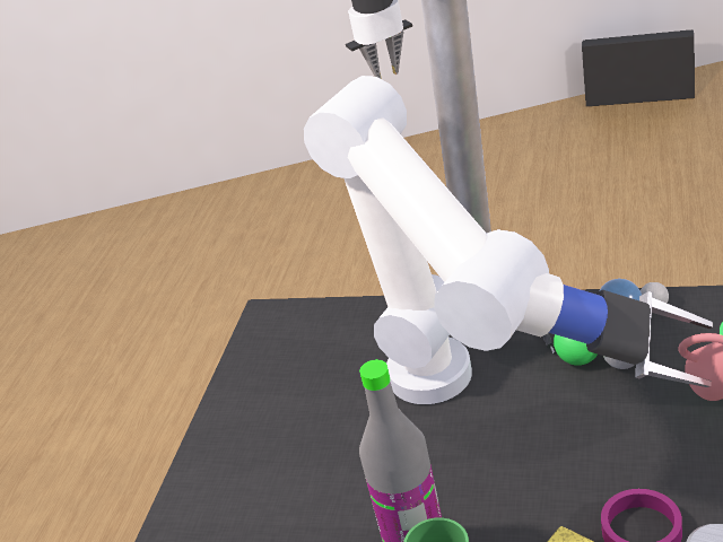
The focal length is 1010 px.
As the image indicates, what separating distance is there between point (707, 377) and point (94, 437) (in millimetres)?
1898

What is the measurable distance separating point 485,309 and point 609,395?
15.95 inches

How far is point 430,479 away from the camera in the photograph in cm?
115.1

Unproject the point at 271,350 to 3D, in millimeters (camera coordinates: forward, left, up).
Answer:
(1631, 145, -128)

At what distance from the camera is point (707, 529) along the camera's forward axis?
1.044m

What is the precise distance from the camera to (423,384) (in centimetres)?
144.2

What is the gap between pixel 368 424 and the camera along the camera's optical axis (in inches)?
43.75

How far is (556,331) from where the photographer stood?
1.138 meters

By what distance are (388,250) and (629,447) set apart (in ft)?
1.337

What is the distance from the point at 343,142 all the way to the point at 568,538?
21.34 inches

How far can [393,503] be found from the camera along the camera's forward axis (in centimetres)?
113.6

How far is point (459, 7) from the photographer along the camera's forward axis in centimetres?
125.2

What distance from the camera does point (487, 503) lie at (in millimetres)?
1287

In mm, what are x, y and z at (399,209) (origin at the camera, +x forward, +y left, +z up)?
(1187, -44, 72)

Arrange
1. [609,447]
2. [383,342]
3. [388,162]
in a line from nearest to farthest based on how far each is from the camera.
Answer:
1. [388,162]
2. [609,447]
3. [383,342]

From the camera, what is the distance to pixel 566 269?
2.923 metres

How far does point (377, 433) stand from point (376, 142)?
1.163 ft

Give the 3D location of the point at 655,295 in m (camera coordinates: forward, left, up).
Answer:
(1.506, -0.438, -0.036)

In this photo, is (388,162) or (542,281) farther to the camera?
(388,162)

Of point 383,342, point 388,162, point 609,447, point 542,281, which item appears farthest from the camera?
point 383,342

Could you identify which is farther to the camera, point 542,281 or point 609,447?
point 609,447

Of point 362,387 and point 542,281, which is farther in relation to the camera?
point 362,387

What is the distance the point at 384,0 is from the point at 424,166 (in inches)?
19.71
